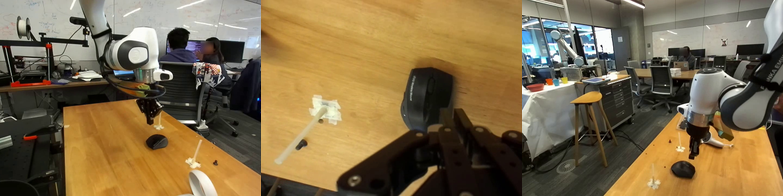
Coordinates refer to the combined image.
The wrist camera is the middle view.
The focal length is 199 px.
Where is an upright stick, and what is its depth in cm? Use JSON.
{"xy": [301, 134], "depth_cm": 25.1}
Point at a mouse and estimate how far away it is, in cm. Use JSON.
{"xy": [425, 98], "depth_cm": 24.2}
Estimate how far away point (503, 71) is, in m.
0.247
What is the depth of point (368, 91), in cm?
27.7
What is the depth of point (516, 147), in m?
0.114
